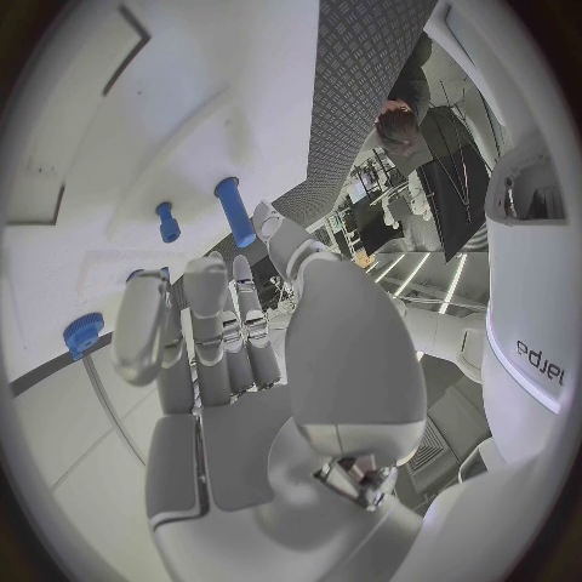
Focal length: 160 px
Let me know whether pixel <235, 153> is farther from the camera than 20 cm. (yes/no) No.
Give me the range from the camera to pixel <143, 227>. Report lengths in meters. Roughly 0.091 m from the viewpoint.
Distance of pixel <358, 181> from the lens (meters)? 2.184 m.
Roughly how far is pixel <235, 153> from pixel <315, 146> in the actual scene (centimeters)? About 10.0 cm.
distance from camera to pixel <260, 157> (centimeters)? Roughly 11.6 cm.
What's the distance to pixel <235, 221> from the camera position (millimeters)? About 111 mm from the camera.
